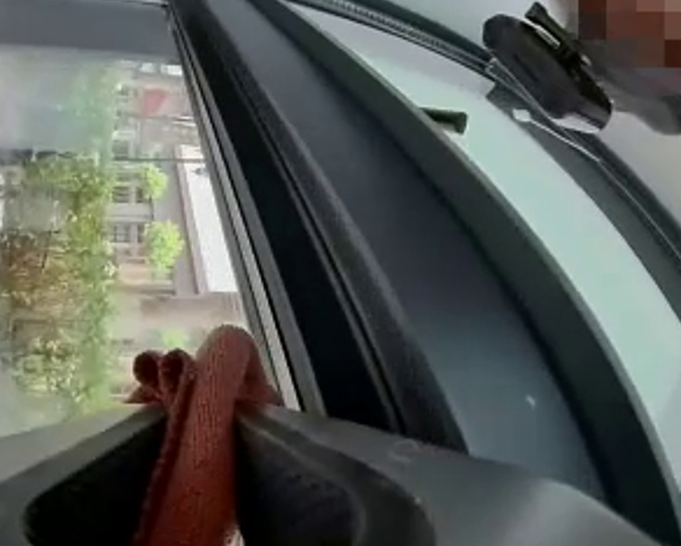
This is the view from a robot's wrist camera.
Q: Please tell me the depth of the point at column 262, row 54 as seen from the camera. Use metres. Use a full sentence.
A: The range from the camera to the point at column 262, row 54 is 0.216 metres.
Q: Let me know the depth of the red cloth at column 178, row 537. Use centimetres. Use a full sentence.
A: The red cloth at column 178, row 537 has a depth from the camera of 7.2 centimetres.
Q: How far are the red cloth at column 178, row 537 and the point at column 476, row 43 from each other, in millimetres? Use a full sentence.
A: The Euclidean distance from the red cloth at column 178, row 537 to the point at column 476, row 43 measures 1169 millimetres.
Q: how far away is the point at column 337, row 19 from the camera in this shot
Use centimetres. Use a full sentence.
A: The point at column 337, row 19 lies at roughly 59.5 centimetres from the camera.
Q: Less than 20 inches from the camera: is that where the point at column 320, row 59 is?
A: yes
